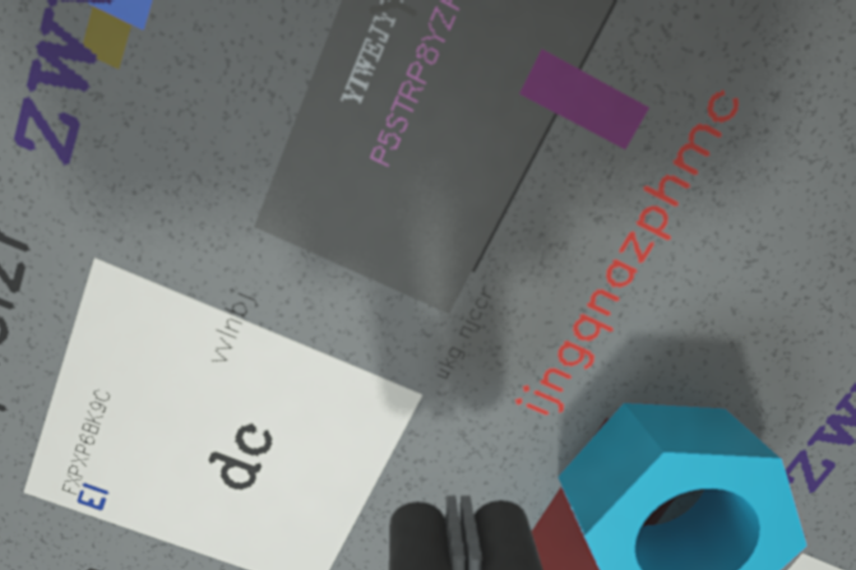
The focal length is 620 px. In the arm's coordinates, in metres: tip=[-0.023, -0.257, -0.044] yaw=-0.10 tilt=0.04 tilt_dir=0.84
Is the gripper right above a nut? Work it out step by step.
Nut: at (702, 540)
Going straight down, the gripper lands at: (446, 459)
Offset right in the picture: about 0.055 m
Offset up in the picture: about -0.016 m
Picture right, in the arm's axes = (cos(yaw), sin(yaw)) = (cos(-0.10), sin(-0.10)) = (0.995, -0.100)
Picture up, in the arm's axes = (-sin(yaw), cos(yaw)) = (0.100, 0.995)
Move = offset right * picture right + offset up * picture up = 0.055 * (0.995, -0.100) + (-0.016) * (0.100, 0.995) = (0.053, -0.021) m
Target = tip + move = (-0.023, -0.257) + (0.053, -0.021) = (0.030, -0.278) m
Length of the move = sqrt(0.053^2 + (-0.021)^2) = 0.057 m
Lined up (within 0.02 m)? 0.057 >= 0.02, so no
